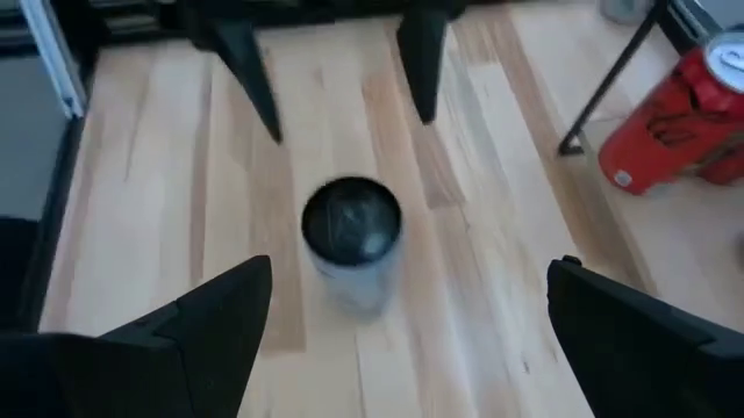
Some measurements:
Along the gripper's pointing direction, the can at pixel (686, 120) lies ahead of the fingertips by 0.157 meters.
With respect to the fingers, the can at pixel (686, 120) is located on the right.
Seen from the wrist camera, the canned beverage at pixel (352, 215) is offset from the fingertips by 0.024 meters left.
